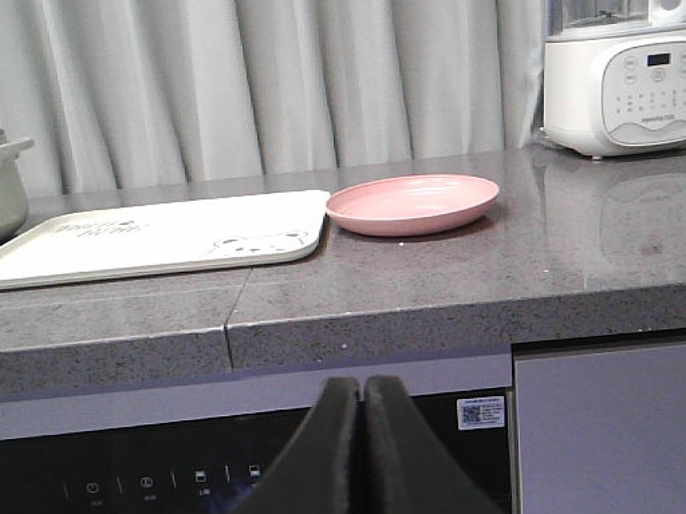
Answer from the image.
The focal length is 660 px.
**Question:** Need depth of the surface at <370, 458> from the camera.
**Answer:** I'd estimate 10.2 centimeters.

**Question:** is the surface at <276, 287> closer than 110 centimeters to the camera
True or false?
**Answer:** True.

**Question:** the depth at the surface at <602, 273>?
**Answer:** Approximately 54.4 centimeters.

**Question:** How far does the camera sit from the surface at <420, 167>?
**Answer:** That's 105.2 centimeters.

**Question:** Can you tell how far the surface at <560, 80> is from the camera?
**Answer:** About 95.5 centimeters from the camera.

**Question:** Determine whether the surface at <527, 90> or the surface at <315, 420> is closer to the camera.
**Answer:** It looks like the surface at <315, 420> is nearer.

